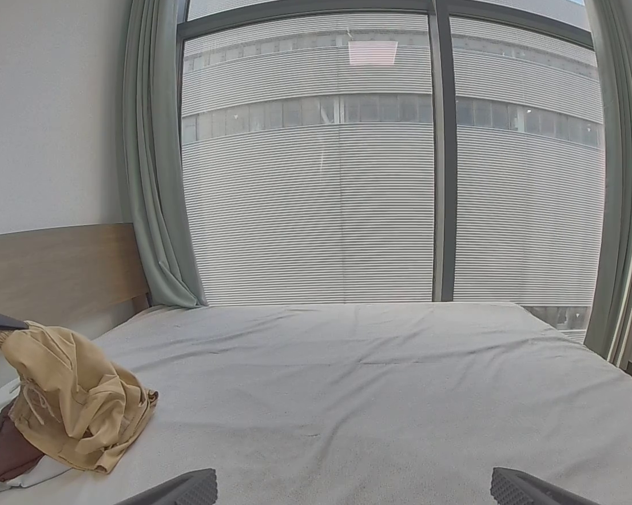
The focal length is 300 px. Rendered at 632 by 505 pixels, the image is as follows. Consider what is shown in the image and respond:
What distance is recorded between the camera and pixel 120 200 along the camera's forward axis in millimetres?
1504

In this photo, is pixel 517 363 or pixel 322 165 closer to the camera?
pixel 517 363

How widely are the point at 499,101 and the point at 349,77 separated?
2.571ft

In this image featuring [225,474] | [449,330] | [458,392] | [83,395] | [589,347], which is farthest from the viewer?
[589,347]

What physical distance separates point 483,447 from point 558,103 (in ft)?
5.939

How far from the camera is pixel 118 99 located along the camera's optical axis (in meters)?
1.469

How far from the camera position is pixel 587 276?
4.178 ft

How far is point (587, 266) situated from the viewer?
1.273 metres

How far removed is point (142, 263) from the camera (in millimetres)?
1476

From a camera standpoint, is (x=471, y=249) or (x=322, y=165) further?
(x=322, y=165)

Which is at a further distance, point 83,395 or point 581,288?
point 581,288

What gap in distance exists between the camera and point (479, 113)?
1340mm

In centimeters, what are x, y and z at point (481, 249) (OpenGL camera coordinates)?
(83.1, 4.6, -137.3)

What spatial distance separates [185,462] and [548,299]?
5.823ft

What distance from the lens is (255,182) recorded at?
1.606 metres

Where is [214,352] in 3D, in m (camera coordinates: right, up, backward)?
(-0.335, -0.307, -0.899)

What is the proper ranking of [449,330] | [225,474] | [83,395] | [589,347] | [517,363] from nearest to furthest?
[225,474]
[83,395]
[517,363]
[449,330]
[589,347]

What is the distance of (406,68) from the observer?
1481 mm

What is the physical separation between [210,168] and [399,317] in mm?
1264

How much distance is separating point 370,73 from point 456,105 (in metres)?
0.478

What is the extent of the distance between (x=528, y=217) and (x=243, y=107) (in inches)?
63.23

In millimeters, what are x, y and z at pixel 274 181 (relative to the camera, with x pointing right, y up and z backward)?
(-219, 378, -1595)

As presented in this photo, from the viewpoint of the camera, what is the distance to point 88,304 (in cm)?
116.7
